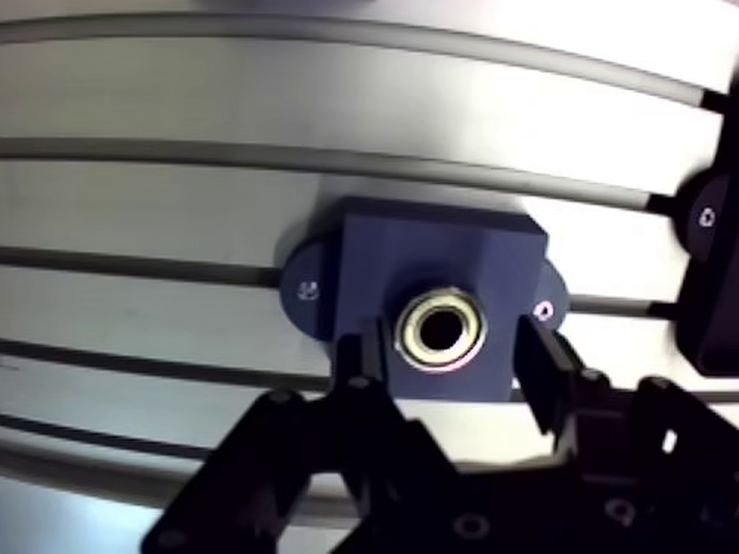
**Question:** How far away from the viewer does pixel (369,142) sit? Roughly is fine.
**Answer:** 207 millimeters.

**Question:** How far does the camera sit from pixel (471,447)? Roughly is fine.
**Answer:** 269 millimeters.

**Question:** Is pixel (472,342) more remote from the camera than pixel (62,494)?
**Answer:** No.

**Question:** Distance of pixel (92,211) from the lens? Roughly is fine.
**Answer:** 213 millimeters.

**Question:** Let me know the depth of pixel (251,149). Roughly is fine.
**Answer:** 215 millimeters.

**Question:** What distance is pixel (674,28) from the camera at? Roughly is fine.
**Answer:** 189 millimeters.

